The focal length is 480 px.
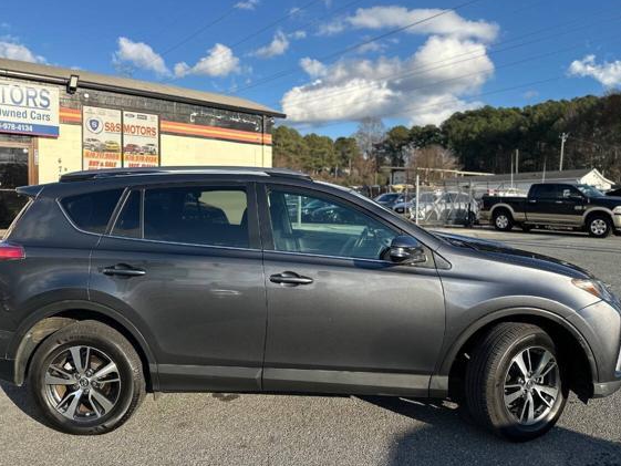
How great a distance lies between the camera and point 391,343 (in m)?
3.11

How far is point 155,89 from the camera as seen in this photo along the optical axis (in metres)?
15.9

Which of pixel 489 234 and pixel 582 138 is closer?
pixel 489 234

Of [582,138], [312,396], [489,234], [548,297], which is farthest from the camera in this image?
[582,138]

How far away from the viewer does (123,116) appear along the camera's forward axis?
564 inches

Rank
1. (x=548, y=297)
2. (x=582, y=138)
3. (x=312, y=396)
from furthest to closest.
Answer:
1. (x=582, y=138)
2. (x=312, y=396)
3. (x=548, y=297)

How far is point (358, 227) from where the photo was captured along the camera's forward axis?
11.0 ft

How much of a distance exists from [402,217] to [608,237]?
16.8 meters

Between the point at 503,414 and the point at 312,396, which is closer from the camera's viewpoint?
the point at 503,414

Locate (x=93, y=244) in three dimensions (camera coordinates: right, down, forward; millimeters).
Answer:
(-1483, 75, 3261)

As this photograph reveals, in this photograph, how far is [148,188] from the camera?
3417mm

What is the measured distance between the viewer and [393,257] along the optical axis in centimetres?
307

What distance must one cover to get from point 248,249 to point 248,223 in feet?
0.67

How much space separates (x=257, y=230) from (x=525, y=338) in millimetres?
1902

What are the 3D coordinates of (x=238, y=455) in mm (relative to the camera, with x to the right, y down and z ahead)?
(-453, 1398, 3040)

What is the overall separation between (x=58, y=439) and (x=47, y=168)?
1179cm

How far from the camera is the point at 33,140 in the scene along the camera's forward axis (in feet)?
42.5

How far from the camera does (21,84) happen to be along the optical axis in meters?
12.5

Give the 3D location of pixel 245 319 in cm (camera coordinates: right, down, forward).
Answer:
(-43, 56, 313)

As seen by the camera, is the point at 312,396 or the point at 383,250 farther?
the point at 312,396

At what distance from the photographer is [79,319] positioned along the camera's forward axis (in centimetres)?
338

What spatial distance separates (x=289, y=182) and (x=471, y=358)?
1.72 meters

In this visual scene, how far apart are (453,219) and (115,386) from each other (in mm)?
22138
